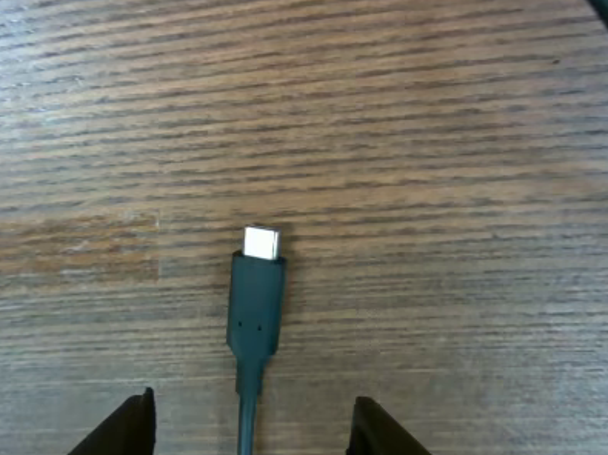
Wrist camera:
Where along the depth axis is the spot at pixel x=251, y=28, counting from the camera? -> ~10.1 centimeters
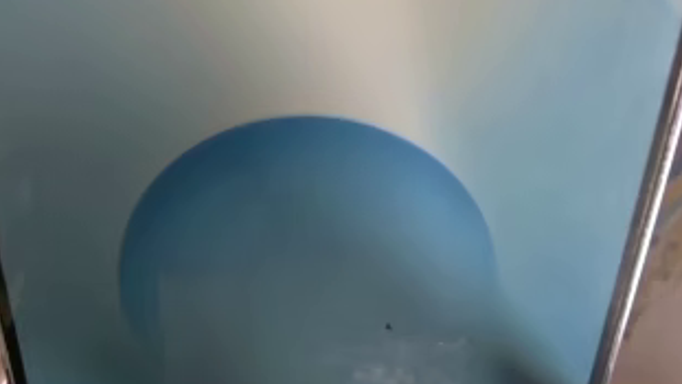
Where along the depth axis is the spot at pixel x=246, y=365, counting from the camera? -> ~8.3 centimeters
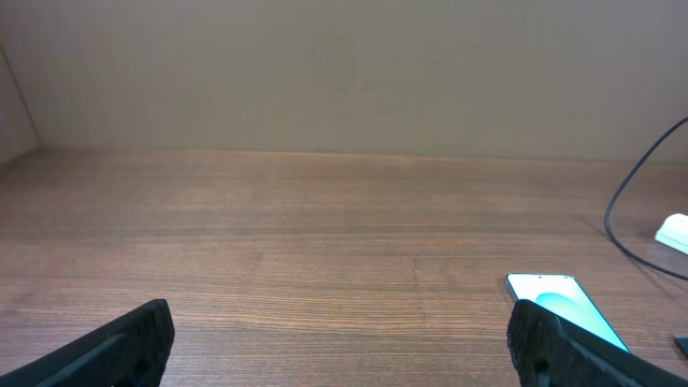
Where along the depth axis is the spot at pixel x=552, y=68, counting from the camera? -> ~56.3 centimeters
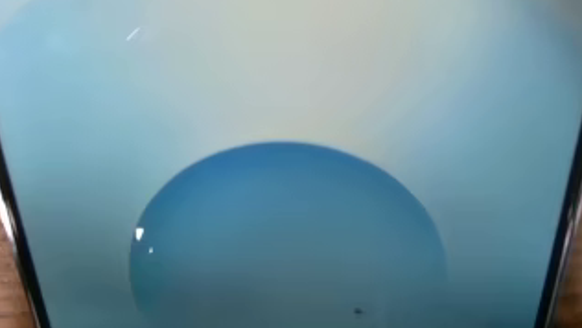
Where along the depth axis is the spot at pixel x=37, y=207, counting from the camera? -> ~7.8 centimeters
